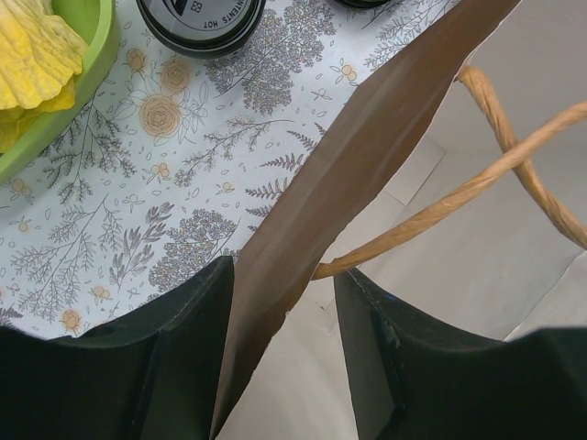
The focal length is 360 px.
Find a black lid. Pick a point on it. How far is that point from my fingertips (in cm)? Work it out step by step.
Where the fingertips would meet: at (282, 266), depth ≈ 14.9 cm
Black lid: at (196, 27), depth ≈ 24.2 cm
Forward = object depth - fingertip depth = 24.2 - 14.9 = 9.3 cm
Right of the fingertips ≈ -5.9 cm
Down from the fingertips ≈ -15.1 cm
Distance = √(forward² + right² + down²) = √(9.3² + (-5.9)² + (-15.1)²) = 18.7 cm
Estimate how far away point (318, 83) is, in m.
0.350
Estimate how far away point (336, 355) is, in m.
0.390
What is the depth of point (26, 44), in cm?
22.9
